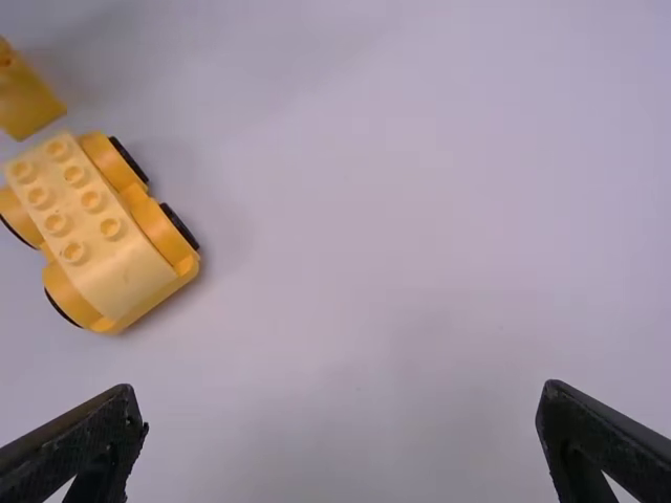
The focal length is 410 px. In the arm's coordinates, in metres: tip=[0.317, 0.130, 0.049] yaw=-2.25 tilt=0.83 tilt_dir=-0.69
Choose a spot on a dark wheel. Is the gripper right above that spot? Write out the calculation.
Dark wheel: pixel (166, 209)
Spot straight below the gripper: (339, 413)
Error right in the picture ≈ -0.076 m
Error up in the picture ≈ 0.084 m
Picture right, in the arm's axes = (cos(yaw), sin(yaw)) = (cos(-2.25), sin(-2.25)) = (-0.628, -0.778)
Picture up, in the arm's axes = (-sin(yaw), cos(yaw)) = (0.778, -0.628)
Move = error right * picture right + error up * picture up = -0.076 * (-0.628, -0.778) + 0.084 * (0.778, -0.628) = (0.113, 0.006) m
Target = tip + move = (0.317, 0.130) + (0.113, 0.006) = (0.430, 0.136) m
Distance to move = sqrt(0.113^2 + 0.006^2) = 0.113 m
Lined up (within 0.02 m)? 0.113 >= 0.02, so no
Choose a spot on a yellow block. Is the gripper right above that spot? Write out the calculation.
Yellow block: pixel (28, 105)
Spot straight below the gripper: (339, 413)
Error right in the picture ≈ -0.165 m
Error up in the picture ≈ 0.153 m
Picture right, in the arm's axes = (cos(yaw), sin(yaw)) = (cos(-2.25), sin(-2.25)) = (-0.628, -0.778)
Picture up, in the arm's axes = (-sin(yaw), cos(yaw)) = (0.778, -0.628)
Move = error right * picture right + error up * picture up = -0.165 * (-0.628, -0.778) + 0.153 * (0.778, -0.628) = (0.223, 0.032) m
Target = tip + move = (0.317, 0.130) + (0.223, 0.032) = (0.540, 0.162) m
Distance to move = sqrt(0.223^2 + 0.032^2) = 0.225 m
Lined up (within 0.02 m)? 0.225 >= 0.02, so no
